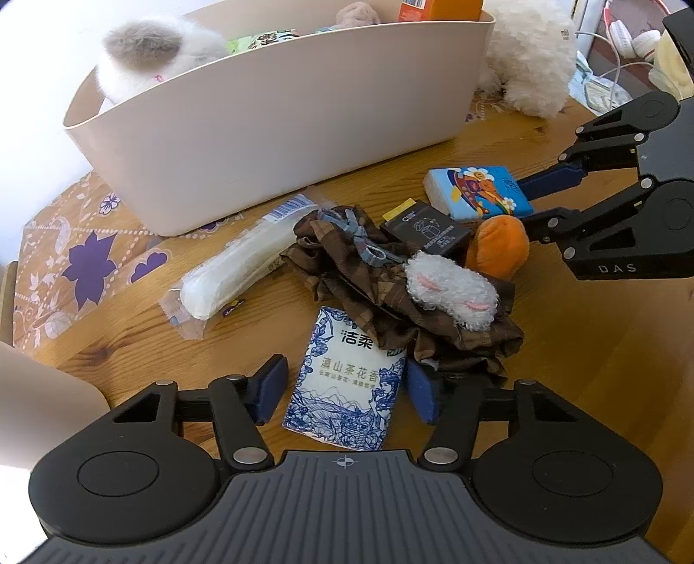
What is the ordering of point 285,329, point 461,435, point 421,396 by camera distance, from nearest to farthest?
1. point 461,435
2. point 421,396
3. point 285,329

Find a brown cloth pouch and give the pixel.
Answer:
(347, 269)

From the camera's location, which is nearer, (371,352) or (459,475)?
(459,475)

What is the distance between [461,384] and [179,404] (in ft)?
0.345

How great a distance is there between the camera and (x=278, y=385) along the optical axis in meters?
0.116

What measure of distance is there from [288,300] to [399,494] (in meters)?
0.125

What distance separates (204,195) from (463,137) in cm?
24.4

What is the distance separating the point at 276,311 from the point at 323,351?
0.130 ft

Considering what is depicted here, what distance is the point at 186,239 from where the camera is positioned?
0.167 m

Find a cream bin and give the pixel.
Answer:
(303, 129)

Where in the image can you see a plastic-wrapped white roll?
[234, 277]

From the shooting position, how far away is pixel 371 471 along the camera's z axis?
5.3 centimetres

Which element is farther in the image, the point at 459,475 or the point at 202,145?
the point at 202,145

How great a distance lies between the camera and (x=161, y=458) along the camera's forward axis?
4.8 cm

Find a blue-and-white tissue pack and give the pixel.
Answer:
[347, 390]

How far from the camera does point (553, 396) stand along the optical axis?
7.0 centimetres

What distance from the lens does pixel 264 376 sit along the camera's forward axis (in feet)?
0.343

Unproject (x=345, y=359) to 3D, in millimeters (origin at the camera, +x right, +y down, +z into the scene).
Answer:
(0, 35, 131)

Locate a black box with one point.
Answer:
[427,231]

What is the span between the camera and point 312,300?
156 mm

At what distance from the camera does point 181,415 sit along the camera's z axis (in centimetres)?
7.8

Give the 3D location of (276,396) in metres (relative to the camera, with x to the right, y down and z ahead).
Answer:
(-0.031, 0.049, 0.111)
